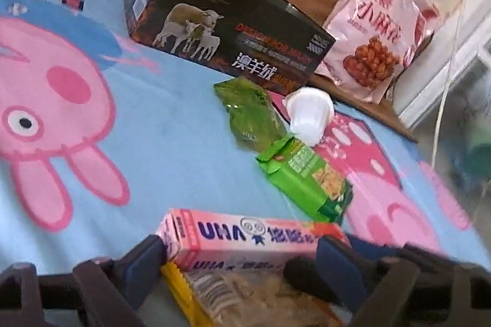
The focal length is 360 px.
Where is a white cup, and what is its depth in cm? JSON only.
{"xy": [309, 113], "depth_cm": 31.2}
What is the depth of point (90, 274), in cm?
8.6
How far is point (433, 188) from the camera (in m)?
0.485
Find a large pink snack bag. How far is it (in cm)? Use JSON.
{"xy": [380, 30], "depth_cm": 48.1}
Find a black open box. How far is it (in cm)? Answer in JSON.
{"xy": [224, 30], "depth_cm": 30.5}
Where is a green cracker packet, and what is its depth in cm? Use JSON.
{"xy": [303, 177], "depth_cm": 24.4}
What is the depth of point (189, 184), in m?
0.199
